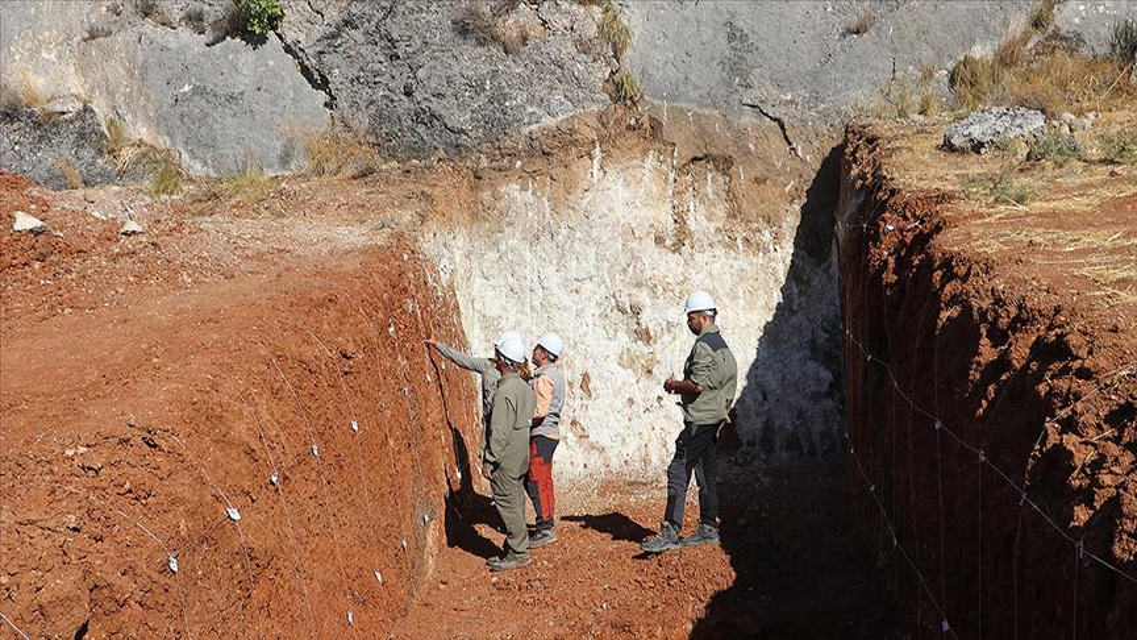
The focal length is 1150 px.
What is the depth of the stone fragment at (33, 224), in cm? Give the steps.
Edge pixels: (11, 225), (51, 229)
Physical size ≈ 31.5 cm
Size in the image = √((51 − 11)² + (229 − 225)²) = 40 px
Depth = focal length × physical size ÷ size in the image = 1150 × 31.5 ÷ 40 = 905.6 cm
